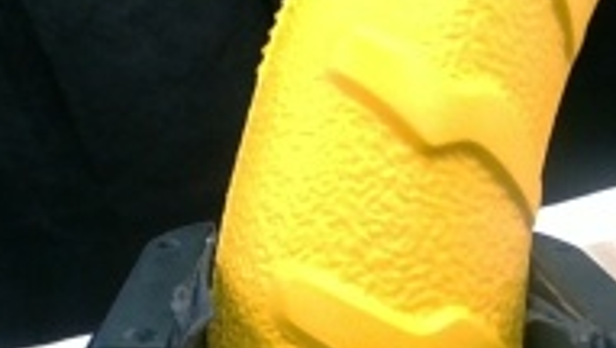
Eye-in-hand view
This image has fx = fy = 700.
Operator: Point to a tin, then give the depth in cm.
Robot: Not in frame.
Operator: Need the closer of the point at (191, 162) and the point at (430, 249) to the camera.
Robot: The point at (430, 249).
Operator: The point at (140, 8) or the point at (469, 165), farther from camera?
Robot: The point at (140, 8).
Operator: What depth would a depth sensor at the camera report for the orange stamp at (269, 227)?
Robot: Not visible.
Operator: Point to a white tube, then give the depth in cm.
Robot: No white tube visible.
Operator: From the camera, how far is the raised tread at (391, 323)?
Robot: 7.2 cm.
